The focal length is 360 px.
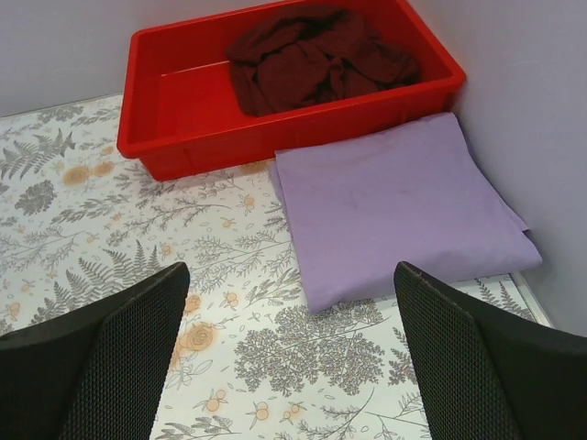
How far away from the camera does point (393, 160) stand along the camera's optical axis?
44.2 centimetres

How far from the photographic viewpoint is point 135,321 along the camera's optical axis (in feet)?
0.328

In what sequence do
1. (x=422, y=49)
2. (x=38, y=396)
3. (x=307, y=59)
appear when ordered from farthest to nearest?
(x=307, y=59), (x=422, y=49), (x=38, y=396)

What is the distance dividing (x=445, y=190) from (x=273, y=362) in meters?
0.269

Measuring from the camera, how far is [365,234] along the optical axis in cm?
38.4

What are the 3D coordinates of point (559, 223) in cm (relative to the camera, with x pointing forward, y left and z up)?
(34.8, -25.9, 0.1)

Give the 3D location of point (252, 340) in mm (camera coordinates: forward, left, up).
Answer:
(363, 41, -117)

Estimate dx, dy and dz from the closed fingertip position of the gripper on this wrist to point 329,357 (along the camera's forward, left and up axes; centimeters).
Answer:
(19.7, -3.6, -10.9)

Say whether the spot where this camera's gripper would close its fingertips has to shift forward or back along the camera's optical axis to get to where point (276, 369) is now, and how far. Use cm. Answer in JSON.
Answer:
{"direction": "forward", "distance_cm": 19.6}

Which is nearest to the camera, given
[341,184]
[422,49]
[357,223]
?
[357,223]

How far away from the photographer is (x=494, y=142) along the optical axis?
0.419m

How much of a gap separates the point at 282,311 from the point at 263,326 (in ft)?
0.081

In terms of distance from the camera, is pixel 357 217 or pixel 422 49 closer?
pixel 357 217

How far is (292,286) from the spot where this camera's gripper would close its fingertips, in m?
0.247

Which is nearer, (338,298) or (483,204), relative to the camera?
(338,298)

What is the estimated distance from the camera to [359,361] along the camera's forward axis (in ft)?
1.119

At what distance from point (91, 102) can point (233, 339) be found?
0.508 meters

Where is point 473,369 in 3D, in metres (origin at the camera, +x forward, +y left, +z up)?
(0.084, -0.042, -0.034)

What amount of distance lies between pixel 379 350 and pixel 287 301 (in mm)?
104

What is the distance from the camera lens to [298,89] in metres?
0.526

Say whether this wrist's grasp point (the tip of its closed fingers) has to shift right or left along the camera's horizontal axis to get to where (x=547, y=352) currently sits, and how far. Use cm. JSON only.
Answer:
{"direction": "right", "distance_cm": 4.4}

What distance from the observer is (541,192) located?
36.3cm

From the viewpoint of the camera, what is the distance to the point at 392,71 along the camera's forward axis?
1.726ft

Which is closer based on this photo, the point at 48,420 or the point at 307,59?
the point at 48,420

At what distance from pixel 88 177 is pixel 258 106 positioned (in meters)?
0.267

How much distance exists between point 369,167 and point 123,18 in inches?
18.33

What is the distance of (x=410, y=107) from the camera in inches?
17.91
